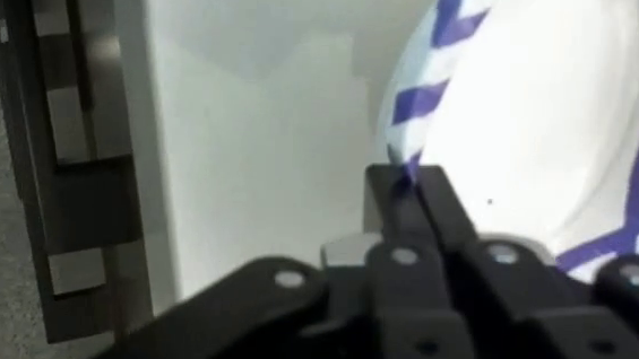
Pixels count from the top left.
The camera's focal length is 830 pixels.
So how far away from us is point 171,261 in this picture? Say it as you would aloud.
twenty-two centimetres
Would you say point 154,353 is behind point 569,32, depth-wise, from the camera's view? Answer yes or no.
no
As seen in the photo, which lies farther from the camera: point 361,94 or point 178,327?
point 361,94
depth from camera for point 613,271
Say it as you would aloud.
thirteen centimetres
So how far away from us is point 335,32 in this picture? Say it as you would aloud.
twenty-two centimetres
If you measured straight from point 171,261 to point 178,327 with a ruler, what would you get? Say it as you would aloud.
twelve centimetres
